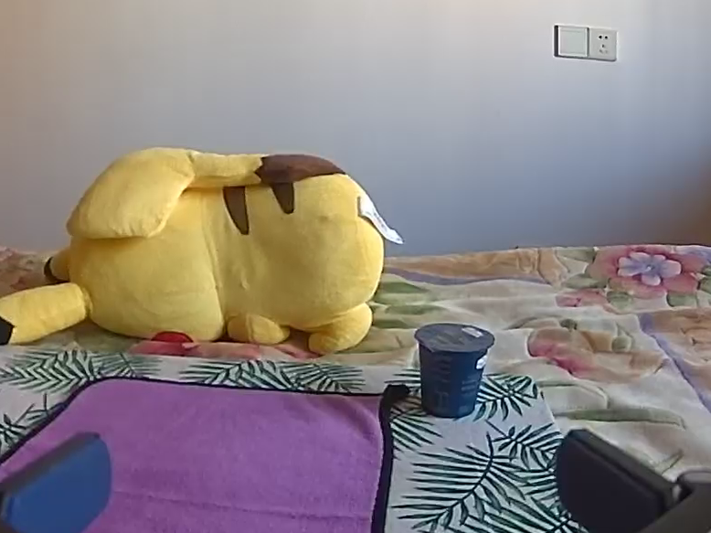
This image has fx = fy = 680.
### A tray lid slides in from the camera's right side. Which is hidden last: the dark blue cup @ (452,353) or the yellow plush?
the yellow plush

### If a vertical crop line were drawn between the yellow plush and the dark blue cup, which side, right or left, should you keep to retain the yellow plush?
left

